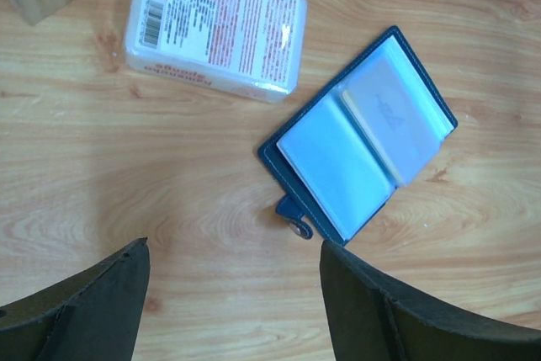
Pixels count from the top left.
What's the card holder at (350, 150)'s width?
9.9 cm
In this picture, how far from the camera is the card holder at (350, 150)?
27.6 cm
